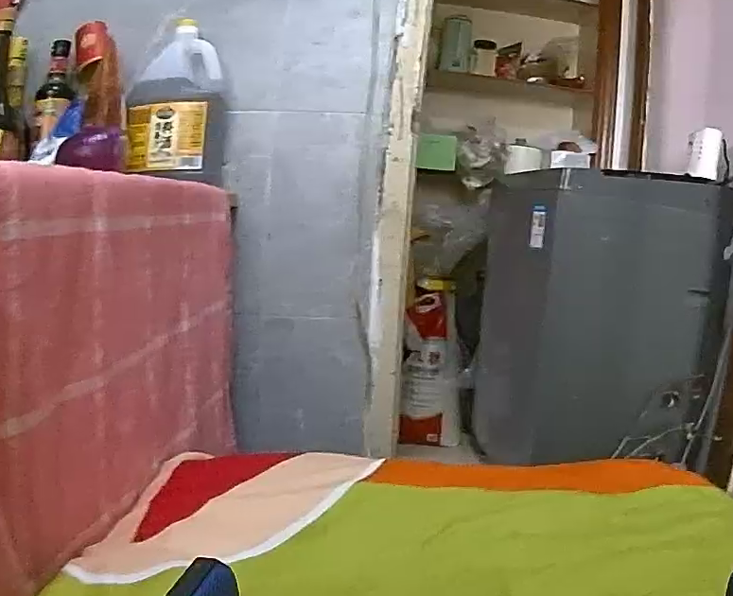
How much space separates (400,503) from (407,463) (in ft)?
0.27

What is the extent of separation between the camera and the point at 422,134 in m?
1.95

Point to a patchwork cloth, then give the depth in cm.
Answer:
(435,593), 31.0 cm

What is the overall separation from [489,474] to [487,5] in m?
2.10

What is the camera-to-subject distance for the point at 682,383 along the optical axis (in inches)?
48.92

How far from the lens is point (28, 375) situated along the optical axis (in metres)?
0.29

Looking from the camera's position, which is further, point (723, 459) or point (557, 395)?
point (557, 395)

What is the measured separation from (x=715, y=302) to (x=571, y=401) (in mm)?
447

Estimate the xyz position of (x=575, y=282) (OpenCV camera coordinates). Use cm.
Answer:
(45.5, -4.2, 122.1)

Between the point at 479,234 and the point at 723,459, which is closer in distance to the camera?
the point at 723,459

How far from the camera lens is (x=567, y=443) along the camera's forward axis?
126.4 centimetres

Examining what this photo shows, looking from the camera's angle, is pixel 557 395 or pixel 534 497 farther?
pixel 557 395

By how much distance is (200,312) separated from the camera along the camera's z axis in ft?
2.08

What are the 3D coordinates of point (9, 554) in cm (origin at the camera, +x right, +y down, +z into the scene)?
(-20.3, 12.5, 25.1)

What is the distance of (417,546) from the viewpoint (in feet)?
1.20

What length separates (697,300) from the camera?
123.5cm

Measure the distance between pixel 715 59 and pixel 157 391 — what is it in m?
1.63

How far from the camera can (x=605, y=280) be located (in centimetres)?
122.2
